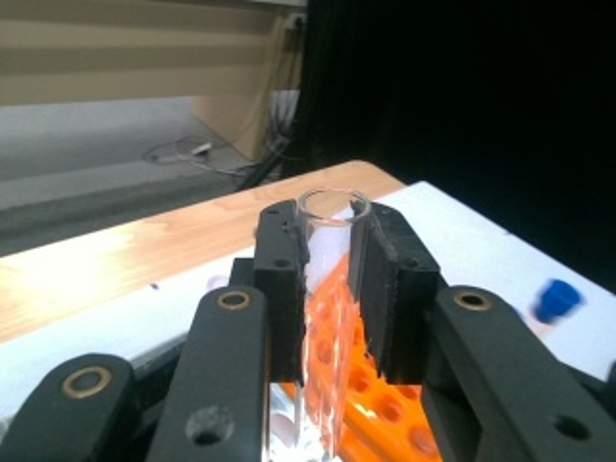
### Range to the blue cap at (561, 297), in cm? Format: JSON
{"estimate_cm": 20.0}

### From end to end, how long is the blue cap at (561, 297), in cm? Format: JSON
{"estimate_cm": 2.2}

